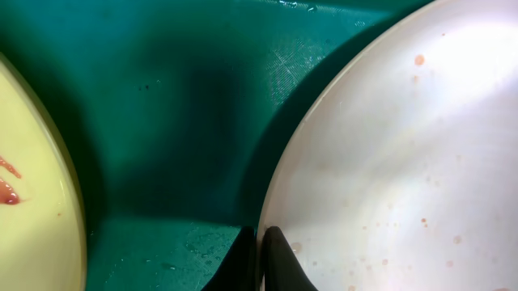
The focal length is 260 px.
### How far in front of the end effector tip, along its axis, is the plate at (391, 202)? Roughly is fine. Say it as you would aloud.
fourteen millimetres

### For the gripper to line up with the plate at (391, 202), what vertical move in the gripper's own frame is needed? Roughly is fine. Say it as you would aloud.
six millimetres up

